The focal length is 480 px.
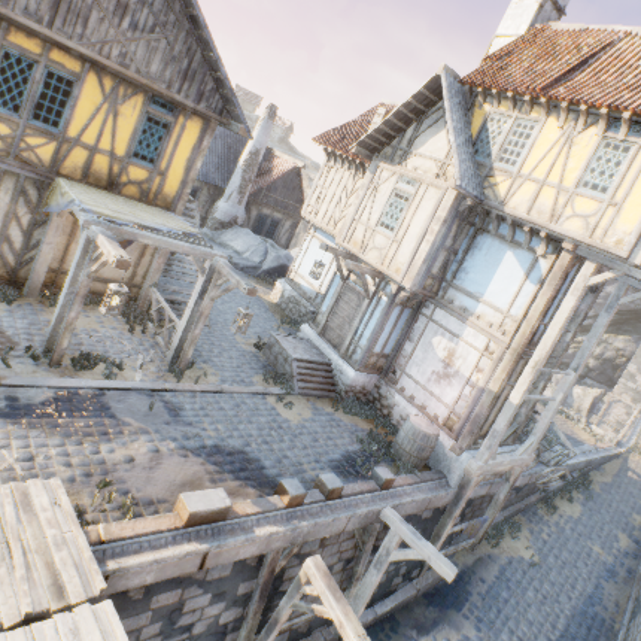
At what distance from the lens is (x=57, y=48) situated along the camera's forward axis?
10.5 m

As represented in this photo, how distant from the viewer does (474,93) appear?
13.0m

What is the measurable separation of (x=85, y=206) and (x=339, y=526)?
823 centimetres

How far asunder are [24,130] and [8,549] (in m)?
8.98

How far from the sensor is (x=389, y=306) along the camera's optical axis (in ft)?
45.7

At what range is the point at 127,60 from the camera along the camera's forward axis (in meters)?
11.1

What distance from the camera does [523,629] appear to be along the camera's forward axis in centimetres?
1286

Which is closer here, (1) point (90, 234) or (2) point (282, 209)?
(1) point (90, 234)

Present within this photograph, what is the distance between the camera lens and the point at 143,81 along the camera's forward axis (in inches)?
451

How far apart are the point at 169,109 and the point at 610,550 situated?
20.0 m

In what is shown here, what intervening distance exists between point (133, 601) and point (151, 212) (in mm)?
8453

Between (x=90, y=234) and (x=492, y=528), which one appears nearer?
(x=90, y=234)

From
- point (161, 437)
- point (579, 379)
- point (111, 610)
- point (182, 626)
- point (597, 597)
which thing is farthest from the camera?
point (579, 379)

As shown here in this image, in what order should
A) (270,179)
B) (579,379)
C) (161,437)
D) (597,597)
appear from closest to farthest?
(161,437), (597,597), (270,179), (579,379)

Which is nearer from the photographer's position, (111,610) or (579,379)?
(111,610)

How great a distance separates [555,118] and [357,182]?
7.88 m

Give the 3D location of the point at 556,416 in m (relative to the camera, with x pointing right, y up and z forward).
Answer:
(12.25, -4.90, 24.15)

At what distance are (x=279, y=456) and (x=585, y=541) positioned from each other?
41.9ft

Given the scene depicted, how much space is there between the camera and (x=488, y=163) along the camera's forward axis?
40.8 ft

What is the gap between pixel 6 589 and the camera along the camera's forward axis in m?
5.71

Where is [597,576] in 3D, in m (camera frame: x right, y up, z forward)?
(8.96, -8.19, 15.36)

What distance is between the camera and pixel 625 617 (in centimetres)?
1377

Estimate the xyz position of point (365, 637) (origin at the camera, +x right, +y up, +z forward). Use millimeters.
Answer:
(704, -4629, 7358)
